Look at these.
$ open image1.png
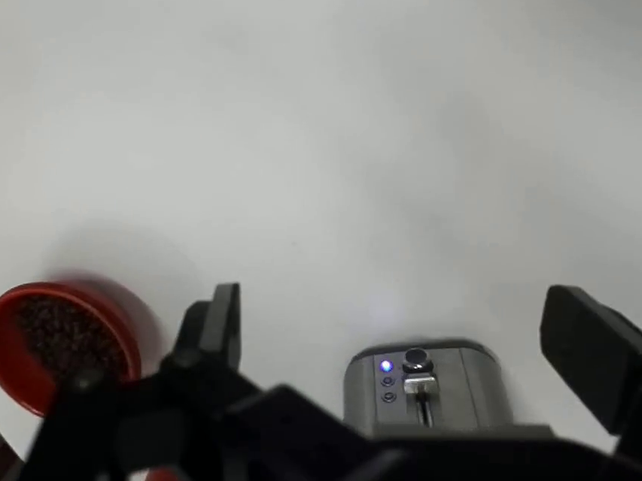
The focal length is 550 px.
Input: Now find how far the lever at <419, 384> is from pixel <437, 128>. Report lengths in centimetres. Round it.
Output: 22 cm
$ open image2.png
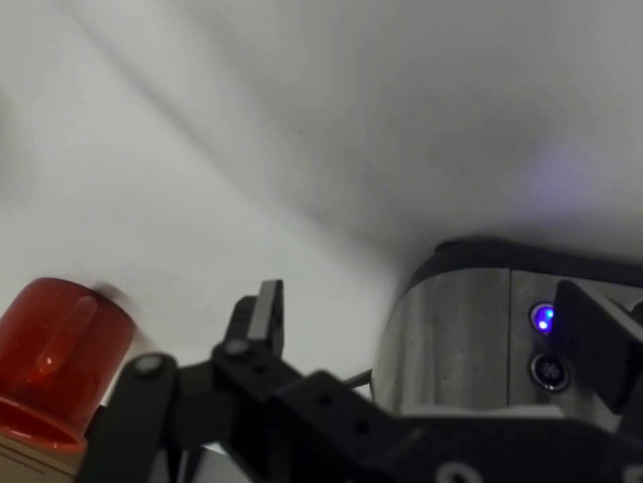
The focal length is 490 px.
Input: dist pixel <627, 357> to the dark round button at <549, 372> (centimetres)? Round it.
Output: 3 cm
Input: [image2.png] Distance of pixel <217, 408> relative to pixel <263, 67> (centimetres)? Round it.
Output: 11 cm
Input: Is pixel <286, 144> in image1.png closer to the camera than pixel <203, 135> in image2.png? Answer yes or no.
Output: no
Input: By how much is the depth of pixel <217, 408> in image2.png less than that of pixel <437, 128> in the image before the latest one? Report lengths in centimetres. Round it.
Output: 35 cm
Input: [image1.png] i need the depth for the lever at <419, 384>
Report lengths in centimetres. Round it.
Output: 49 cm
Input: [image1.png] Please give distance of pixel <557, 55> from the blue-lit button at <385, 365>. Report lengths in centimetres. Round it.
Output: 30 cm
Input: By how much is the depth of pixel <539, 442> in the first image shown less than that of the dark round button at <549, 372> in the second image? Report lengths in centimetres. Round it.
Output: 5 cm
